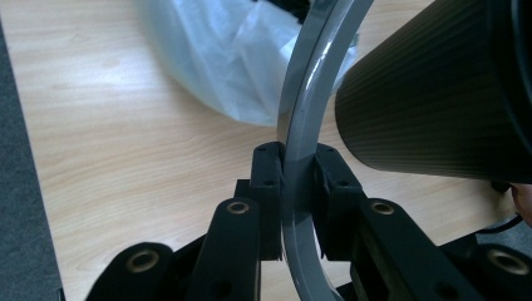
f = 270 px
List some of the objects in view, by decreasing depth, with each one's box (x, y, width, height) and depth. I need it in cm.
1. clear plastic bag: [137, 0, 164, 125]; 25.4 cm
2. black ribbed cylinder: [336, 0, 196, 183]; 22.3 cm

